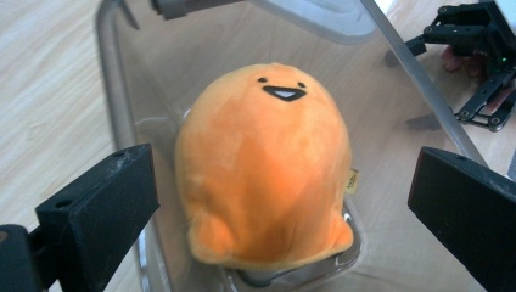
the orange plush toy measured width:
5 inches
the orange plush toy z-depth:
6 inches
